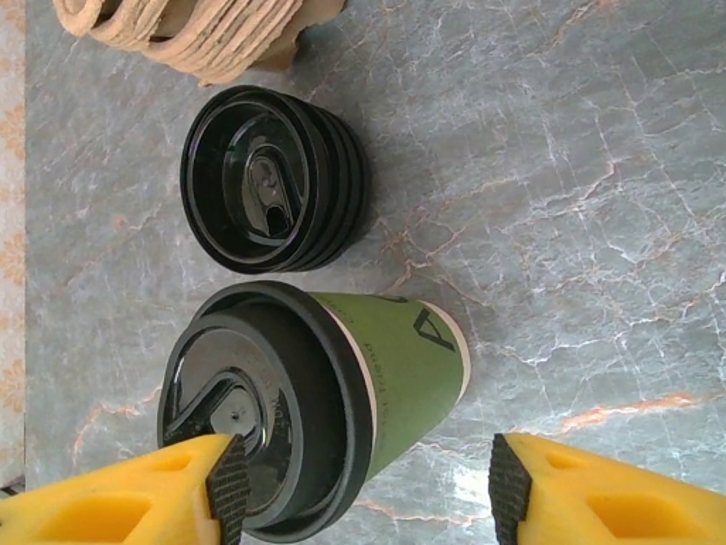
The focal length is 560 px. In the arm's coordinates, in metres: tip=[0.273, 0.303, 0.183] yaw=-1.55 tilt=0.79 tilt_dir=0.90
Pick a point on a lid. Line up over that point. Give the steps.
Lid: at (254, 378)
Spot straight below the gripper: (616, 342)
Gap right in the image ≈ -0.079 m
Gap up in the image ≈ -0.004 m
Image right, in the arm's axes = (cos(yaw), sin(yaw)) = (cos(-1.55), sin(-1.55)) = (0.021, -1.000)
Image up, in the arm's axes = (-sin(yaw), cos(yaw)) = (1.000, 0.021)
Move = gap right * image right + gap up * image up = -0.079 * (0.021, -1.000) + (-0.004) * (1.000, 0.021) = (-0.006, 0.079) m
Goal = tip + move = (0.273, 0.303) + (-0.006, 0.079) = (0.267, 0.382) m
Distance to move = sqrt((-0.006)^2 + 0.079^2) = 0.079 m
Lined up already (within 0.02 m)? 0.079 >= 0.02, so no
